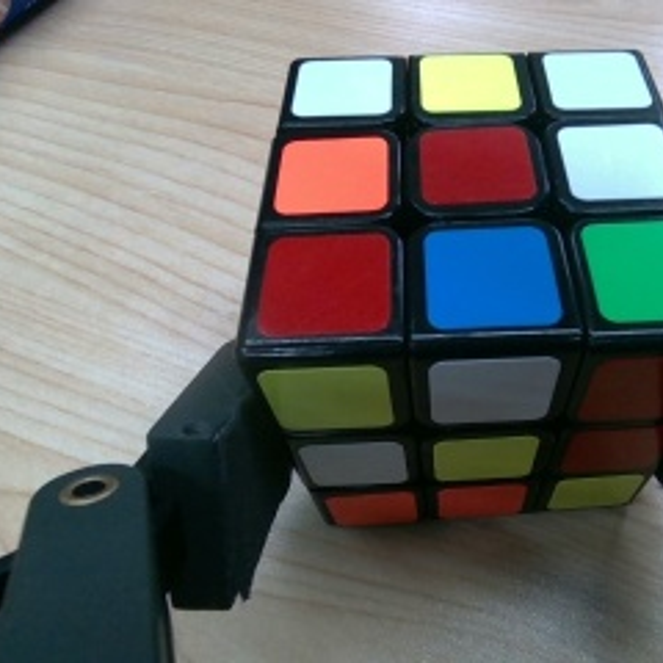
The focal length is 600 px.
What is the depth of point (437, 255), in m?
0.066
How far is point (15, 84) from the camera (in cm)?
19.6
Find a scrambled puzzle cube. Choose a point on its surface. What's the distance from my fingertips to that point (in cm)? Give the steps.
Where the fingertips would meet: pixel (468, 366), depth ≈ 11.2 cm
Scrambled puzzle cube: pixel (498, 330), depth ≈ 6.0 cm
Forward = object depth - fingertip depth = 6.0 - 11.2 = -5.2 cm
Right of the fingertips ≈ -0.1 cm
Down from the fingertips ≈ -0.7 cm
Distance = sqrt(forward^2 + right^2 + down^2) = sqrt((-5.2)^2 + (-0.1)^2 + (-0.7)^2) = 5.2 cm
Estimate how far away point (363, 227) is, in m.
0.068
